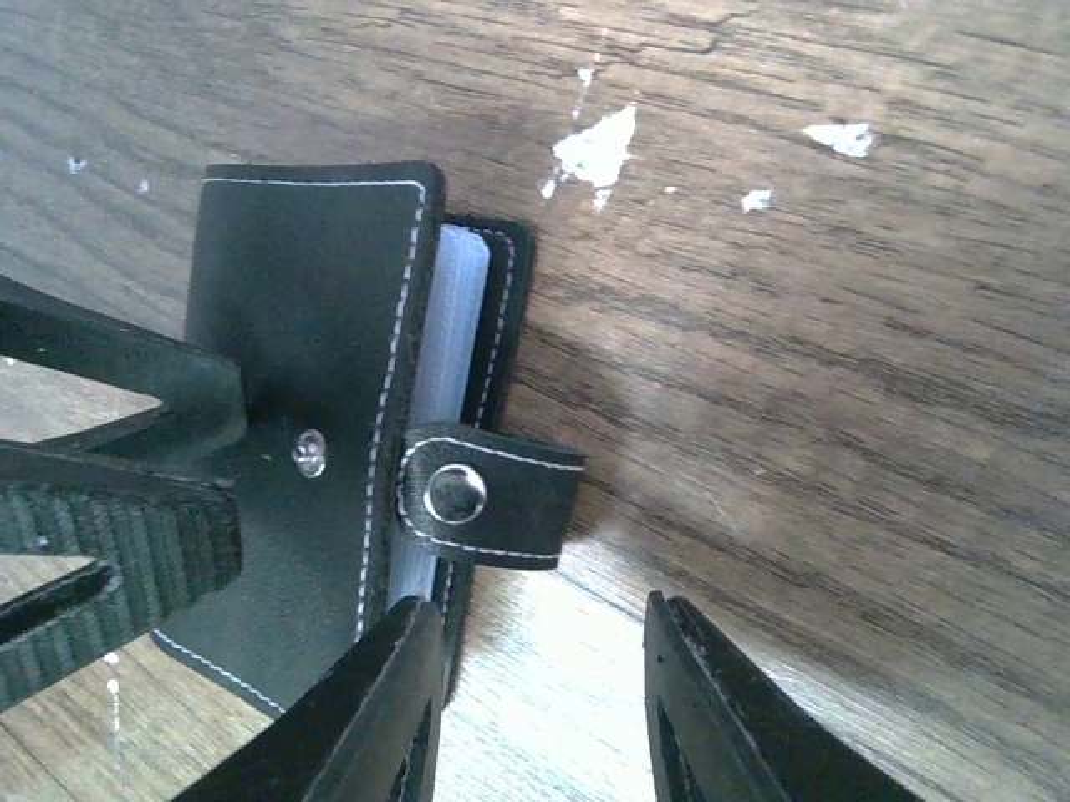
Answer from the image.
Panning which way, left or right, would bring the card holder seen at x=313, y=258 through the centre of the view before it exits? left
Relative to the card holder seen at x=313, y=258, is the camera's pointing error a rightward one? yes
